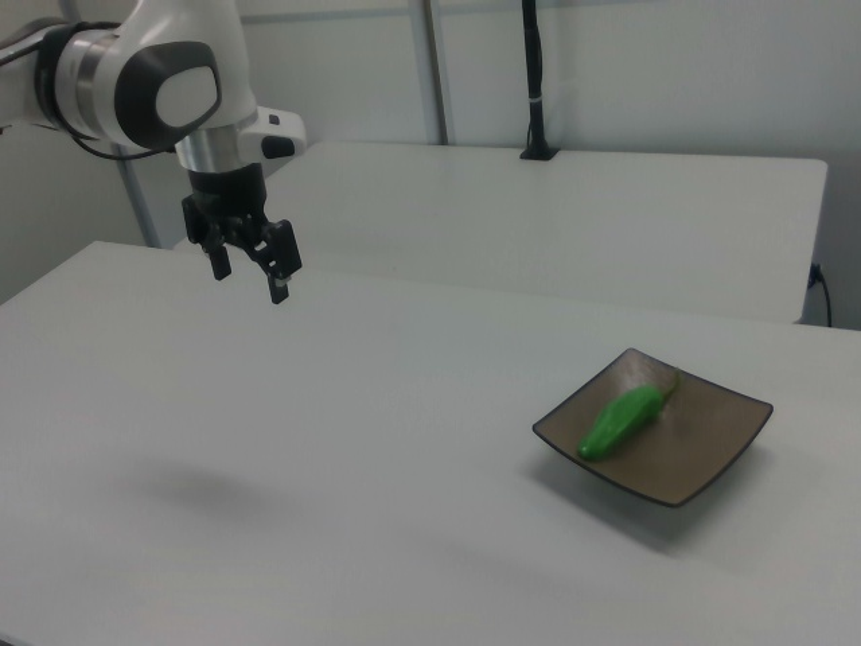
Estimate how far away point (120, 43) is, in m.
0.687
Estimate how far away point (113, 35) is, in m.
0.700
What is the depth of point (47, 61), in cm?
70.4
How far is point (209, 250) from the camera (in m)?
0.938
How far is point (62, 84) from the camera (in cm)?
69.8
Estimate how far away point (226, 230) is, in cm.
89.6
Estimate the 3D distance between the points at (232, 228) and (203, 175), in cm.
6.8
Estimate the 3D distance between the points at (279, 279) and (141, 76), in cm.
28.1
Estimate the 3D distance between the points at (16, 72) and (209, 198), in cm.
20.7
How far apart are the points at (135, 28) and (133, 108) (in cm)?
7.3
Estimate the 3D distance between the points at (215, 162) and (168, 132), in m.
0.097
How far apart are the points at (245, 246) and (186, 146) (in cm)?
12.9
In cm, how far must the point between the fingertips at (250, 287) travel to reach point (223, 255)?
5.1
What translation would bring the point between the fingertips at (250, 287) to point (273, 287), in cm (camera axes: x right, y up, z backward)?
3.5, -0.2, 4.3
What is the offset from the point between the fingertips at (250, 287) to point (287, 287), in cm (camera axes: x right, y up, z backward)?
4.8, -0.2, 3.5
